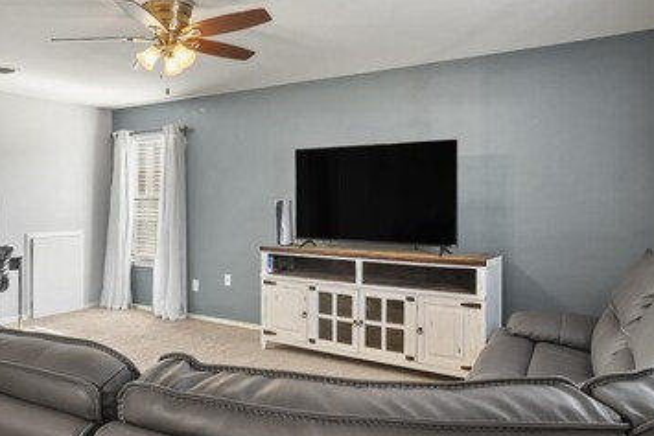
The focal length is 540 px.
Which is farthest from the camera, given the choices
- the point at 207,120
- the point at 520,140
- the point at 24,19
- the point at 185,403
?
the point at 207,120

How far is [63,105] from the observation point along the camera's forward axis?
5.60 metres

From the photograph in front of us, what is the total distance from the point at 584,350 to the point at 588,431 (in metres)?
2.64

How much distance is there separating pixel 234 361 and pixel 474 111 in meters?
2.75

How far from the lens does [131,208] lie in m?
6.01

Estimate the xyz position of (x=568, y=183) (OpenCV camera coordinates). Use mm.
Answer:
(1673, -259, 4205)

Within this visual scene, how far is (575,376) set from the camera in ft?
8.87

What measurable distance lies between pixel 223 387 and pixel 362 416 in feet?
0.82

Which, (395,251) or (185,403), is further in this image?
(395,251)

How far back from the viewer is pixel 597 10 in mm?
3416

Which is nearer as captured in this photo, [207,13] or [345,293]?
[207,13]

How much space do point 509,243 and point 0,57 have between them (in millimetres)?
4172

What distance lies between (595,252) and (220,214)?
10.8 ft

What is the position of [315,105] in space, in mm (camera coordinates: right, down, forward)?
(-129, -1049, 5025)

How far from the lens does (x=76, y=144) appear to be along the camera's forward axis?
5.77 meters

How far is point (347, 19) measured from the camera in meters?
3.31

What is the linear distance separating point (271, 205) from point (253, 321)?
1184 mm

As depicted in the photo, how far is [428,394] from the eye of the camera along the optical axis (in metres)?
0.95

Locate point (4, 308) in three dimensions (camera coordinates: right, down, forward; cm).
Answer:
(-324, 92, 497)

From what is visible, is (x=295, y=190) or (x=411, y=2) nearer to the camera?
(x=411, y=2)

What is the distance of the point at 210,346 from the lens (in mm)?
4658

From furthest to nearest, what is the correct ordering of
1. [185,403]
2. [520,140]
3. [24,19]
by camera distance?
[520,140] → [24,19] → [185,403]

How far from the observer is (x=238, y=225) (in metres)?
5.46
